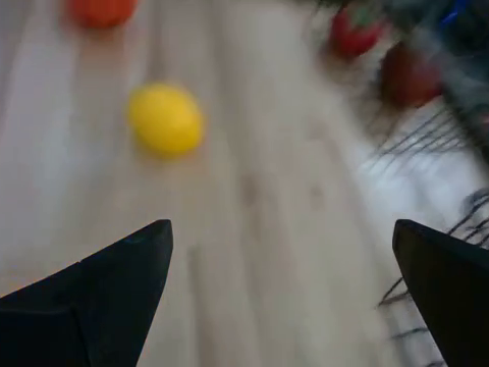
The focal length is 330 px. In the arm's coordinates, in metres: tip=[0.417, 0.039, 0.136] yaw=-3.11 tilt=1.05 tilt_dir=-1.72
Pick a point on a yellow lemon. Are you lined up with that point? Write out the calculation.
Yellow lemon: at (165, 117)
Where the gripper would land if lowered straight down: (213, 339)
Error right in the image ≈ -0.059 m
Error up in the image ≈ 0.141 m
Image right, in the arm's axes = (cos(yaw), sin(yaw)) = (cos(-3.11), sin(-3.11)) = (-1.000, -0.032)
Image up, in the arm's axes = (-sin(yaw), cos(yaw)) = (0.032, -1.000)
Move = error right × image right + error up × image up = -0.059 × (-1.000, -0.032) + 0.141 × (0.032, -1.000) = (0.064, -0.139) m
Target = tip + move = (0.417, 0.039) + (0.064, -0.139) = (0.481, -0.100) m
Distance to move = √(0.064² + (-0.139)²) = 0.153 m
Lined up (within 0.02 m)? 0.153 ≥ 0.02, so no
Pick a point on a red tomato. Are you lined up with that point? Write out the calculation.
Red tomato: at (354, 37)
Where the gripper would land if lowered straight down: (213, 339)
Error right in the image ≈ 0.142 m
Error up in the image ≈ 0.361 m
Image right, in the arm's axes = (cos(yaw), sin(yaw)) = (cos(-3.11), sin(-3.11)) = (-1.000, -0.032)
Image up, in the arm's axes = (-sin(yaw), cos(yaw)) = (0.032, -1.000)
Move = error right × image right + error up × image up = 0.142 × (-1.000, -0.032) + 0.361 × (0.032, -1.000) = (-0.130, -0.366) m
Target = tip + move = (0.417, 0.039) + (-0.130, -0.366) = (0.287, -0.327) m
Distance to move = √((-0.130)² + (-0.366)²) = 0.388 m
Lined up (within 0.02 m)? 0.388 ≥ 0.02, so no
